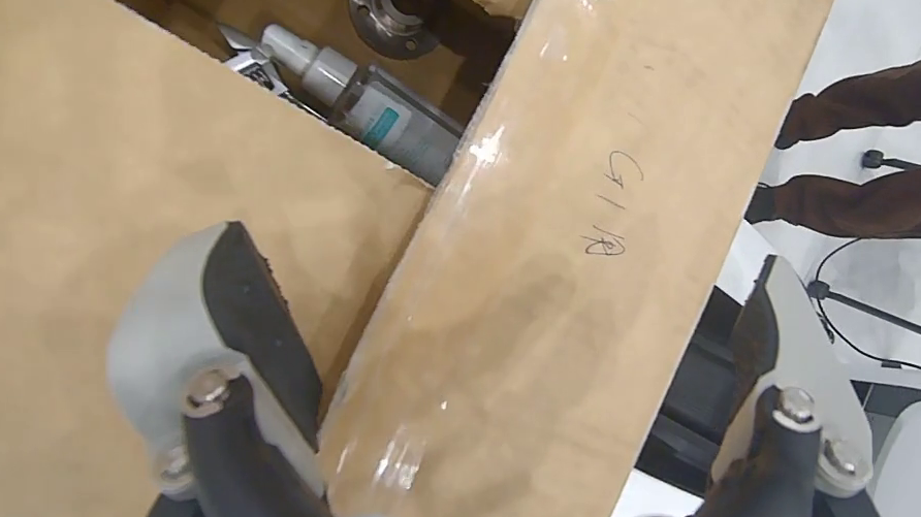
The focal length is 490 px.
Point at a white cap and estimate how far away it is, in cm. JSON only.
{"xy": [325, 73], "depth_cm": 24.7}
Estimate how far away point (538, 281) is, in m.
0.153
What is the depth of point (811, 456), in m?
0.075
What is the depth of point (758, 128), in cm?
19.2
